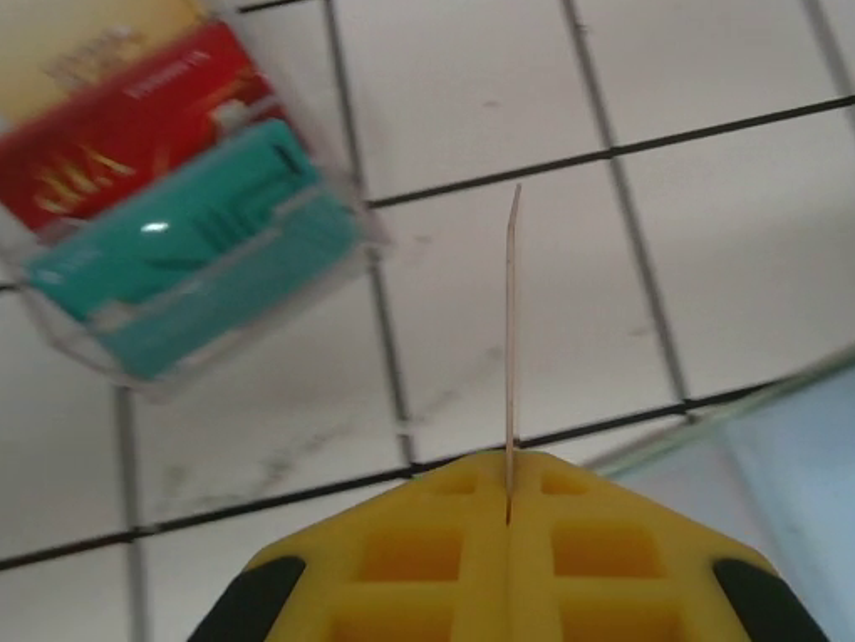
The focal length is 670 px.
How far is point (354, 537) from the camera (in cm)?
6.9
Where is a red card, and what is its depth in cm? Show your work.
Pixel: (121, 134)
Endpoints: (2, 202), (252, 61)
Span in pixels = sqrt((252 - 2)^2 + (202 - 61)^2) = 287 px
Actual span ≈ 8.9 cm
Depth = focal length * actual span / span in pixels = 670 * 8.9 / 287 = 20.8 cm
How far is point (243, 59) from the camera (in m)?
0.22
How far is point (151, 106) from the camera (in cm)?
21.3
